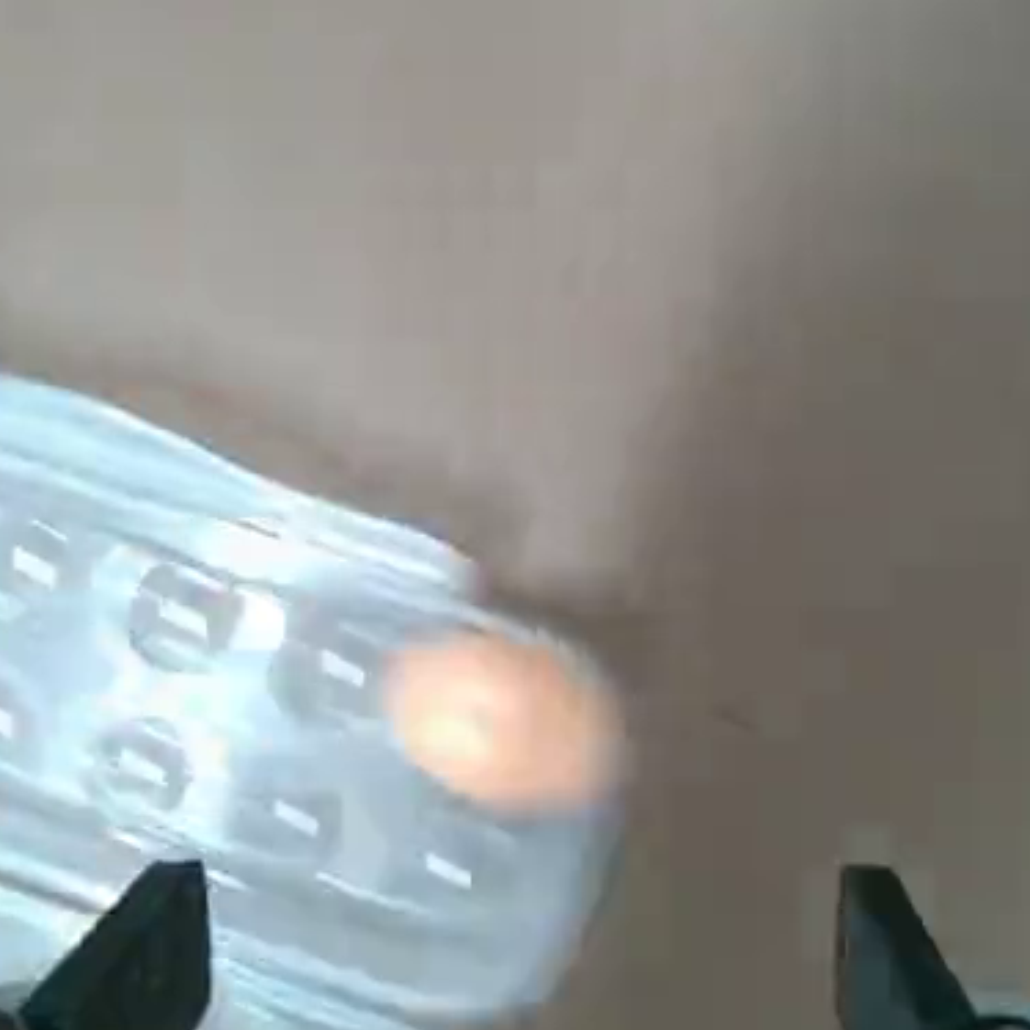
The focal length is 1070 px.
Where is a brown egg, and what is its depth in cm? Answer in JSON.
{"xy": [491, 711], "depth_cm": 25.6}
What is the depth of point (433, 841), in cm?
30.0
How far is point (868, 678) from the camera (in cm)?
29.5
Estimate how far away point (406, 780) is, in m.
0.300
